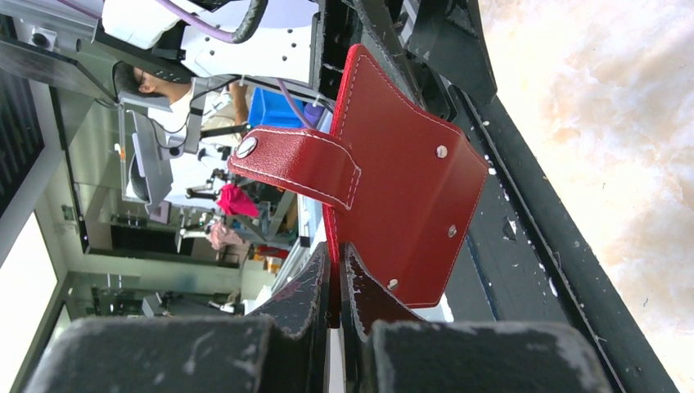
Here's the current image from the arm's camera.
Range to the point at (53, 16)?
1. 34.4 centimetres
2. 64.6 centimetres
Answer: 2.
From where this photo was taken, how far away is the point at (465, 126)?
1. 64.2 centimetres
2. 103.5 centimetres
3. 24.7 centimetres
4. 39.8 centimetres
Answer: 4.
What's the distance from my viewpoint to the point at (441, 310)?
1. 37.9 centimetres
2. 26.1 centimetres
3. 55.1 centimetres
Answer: 1.
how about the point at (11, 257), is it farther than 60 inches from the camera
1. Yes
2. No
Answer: 1.
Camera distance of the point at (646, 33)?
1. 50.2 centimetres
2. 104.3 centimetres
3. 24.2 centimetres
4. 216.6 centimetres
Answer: 3.
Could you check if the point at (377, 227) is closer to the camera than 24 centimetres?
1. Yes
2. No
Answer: 1.
